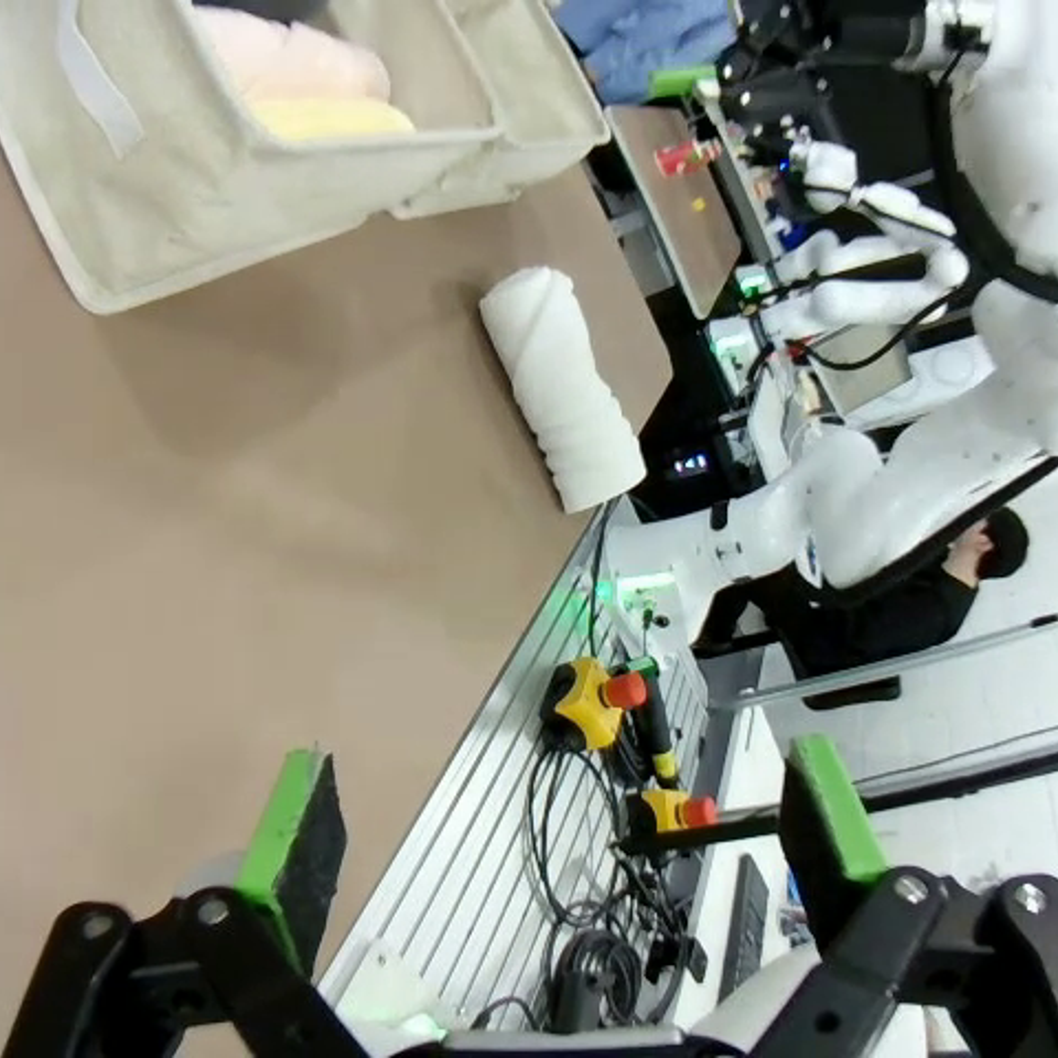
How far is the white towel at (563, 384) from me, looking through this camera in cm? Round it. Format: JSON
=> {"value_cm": 66}
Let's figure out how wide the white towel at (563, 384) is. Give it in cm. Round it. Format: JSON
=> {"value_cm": 7}
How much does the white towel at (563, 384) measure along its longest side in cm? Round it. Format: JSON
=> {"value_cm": 21}
